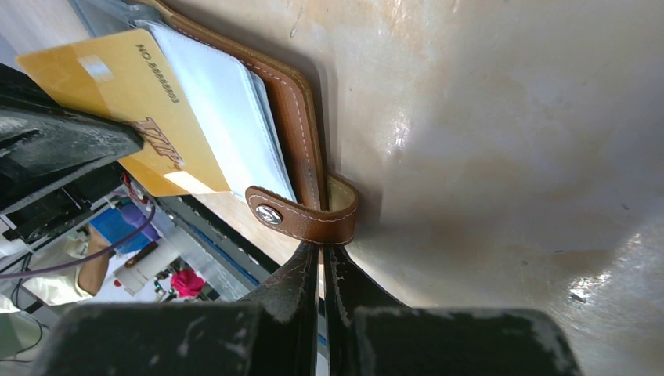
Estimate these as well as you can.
[request] Assuming x increases rightward, does the tan-yellow card at pixel (133, 102) have a smaller x-coordinate than the image's centre pixel?
[reply] Yes.
[request] To move the tan-yellow card at pixel (133, 102) to the centre of the picture, should it be slid left or right?
[reply] Right.
